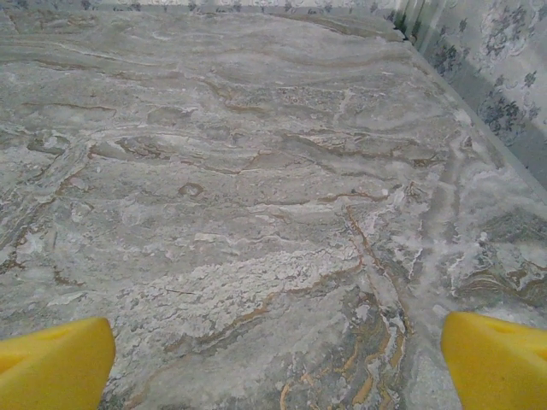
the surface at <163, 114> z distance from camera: 25.0 centimeters
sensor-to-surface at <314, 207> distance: 20.4 centimeters
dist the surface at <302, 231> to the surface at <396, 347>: 7.5 centimeters
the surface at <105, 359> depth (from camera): 9.1 centimeters
